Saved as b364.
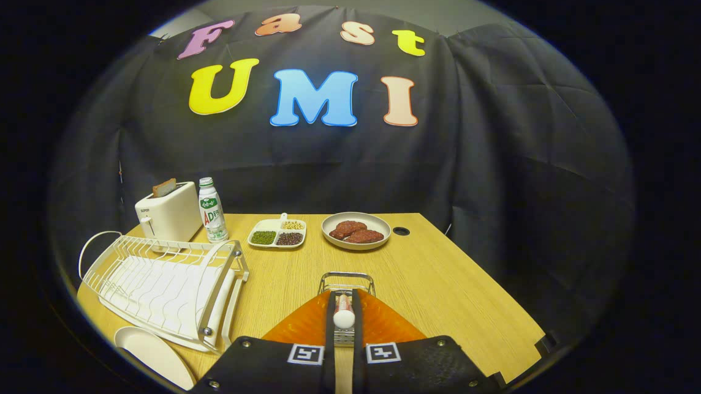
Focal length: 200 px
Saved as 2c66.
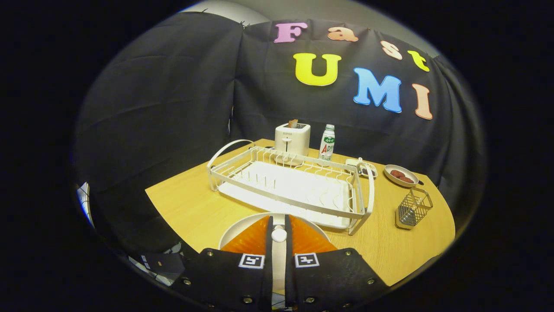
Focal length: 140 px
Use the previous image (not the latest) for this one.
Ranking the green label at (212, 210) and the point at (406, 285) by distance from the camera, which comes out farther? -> the green label at (212, 210)
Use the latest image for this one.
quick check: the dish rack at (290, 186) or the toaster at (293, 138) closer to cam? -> the dish rack
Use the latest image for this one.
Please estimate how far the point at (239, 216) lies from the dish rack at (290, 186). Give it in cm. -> ~18.4 cm
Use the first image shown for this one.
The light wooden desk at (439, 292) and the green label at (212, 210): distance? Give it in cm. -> ~54.9 cm
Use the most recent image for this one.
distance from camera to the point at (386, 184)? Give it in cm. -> ~45.8 cm
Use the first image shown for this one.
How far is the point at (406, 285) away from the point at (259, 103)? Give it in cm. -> ~84.6 cm
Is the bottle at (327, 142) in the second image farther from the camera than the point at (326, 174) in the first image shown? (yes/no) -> no
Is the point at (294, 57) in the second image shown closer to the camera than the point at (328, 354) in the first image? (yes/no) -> no
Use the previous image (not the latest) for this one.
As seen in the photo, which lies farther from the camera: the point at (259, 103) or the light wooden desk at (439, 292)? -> the point at (259, 103)
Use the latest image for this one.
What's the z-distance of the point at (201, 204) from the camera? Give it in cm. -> ~32.0 cm
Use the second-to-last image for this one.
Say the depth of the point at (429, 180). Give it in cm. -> ~92.7 cm
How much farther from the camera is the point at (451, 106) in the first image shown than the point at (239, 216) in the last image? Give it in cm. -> 54.5 cm
